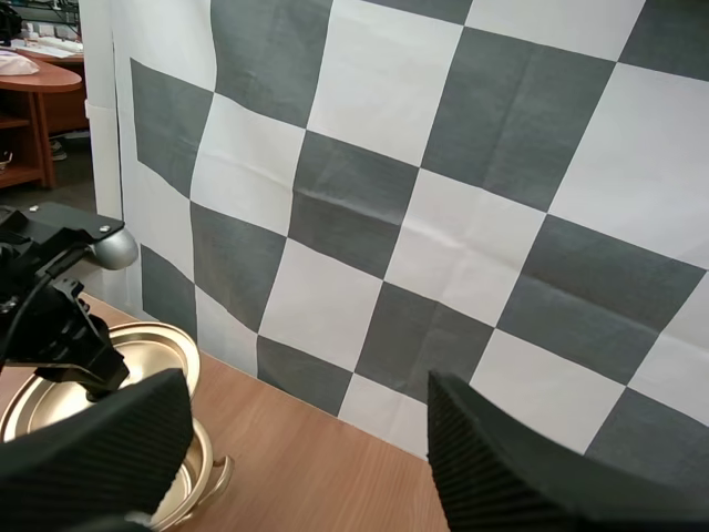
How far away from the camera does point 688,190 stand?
40.9 centimetres

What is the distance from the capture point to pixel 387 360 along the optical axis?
0.618m

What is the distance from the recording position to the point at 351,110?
52.9 centimetres

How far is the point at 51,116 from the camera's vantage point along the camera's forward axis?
277.7 cm

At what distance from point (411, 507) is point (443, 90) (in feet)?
1.706

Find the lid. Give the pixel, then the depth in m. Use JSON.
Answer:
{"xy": [157, 351], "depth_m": 0.450}

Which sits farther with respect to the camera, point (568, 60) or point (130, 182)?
point (130, 182)

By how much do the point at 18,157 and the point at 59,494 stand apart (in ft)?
10.017

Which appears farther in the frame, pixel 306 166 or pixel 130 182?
pixel 130 182

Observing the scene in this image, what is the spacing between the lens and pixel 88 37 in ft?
2.029

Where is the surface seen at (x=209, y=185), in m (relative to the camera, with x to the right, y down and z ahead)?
(-0.216, -0.124, 0.628)

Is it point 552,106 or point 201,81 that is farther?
point 201,81

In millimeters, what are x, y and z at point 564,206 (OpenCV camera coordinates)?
(225, -69, 464)

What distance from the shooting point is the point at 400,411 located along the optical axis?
2.064ft

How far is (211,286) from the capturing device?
2.291ft

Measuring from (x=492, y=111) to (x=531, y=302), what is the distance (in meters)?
0.224

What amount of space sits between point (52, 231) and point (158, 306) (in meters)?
0.552

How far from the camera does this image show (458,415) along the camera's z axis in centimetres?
9.1
